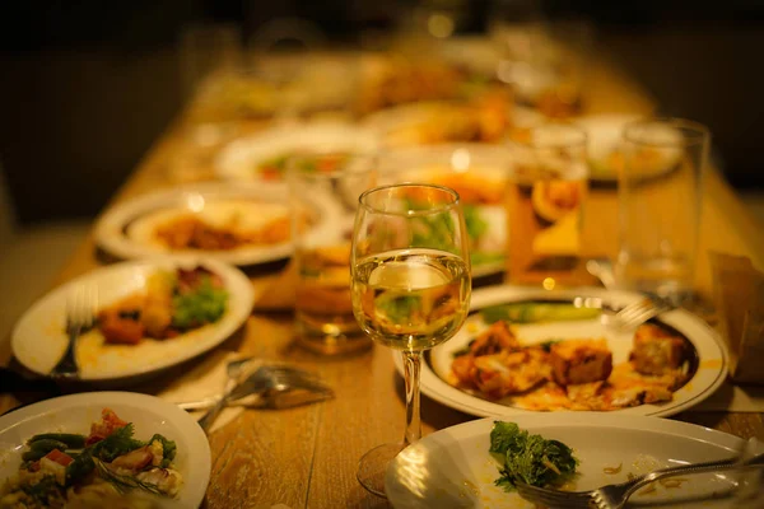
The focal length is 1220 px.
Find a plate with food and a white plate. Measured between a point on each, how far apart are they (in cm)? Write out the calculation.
Plate with food: pixel (571, 358), depth ≈ 92.0 cm
White plate: pixel (571, 331), depth ≈ 100.8 cm
Gap in the image plane ≈ 2.0 cm
Depth gap = 100.8 - 92.0 = 8.8 cm
Total distance = sqrt(gap in the image plane^2 + depth gap^2) = sqrt(2.0^2 + 8.8^2) = 9.0 cm
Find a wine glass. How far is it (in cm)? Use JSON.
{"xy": [409, 288], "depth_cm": 81.9}
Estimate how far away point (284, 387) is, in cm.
94.3
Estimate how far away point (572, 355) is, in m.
0.920
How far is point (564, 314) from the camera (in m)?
1.021
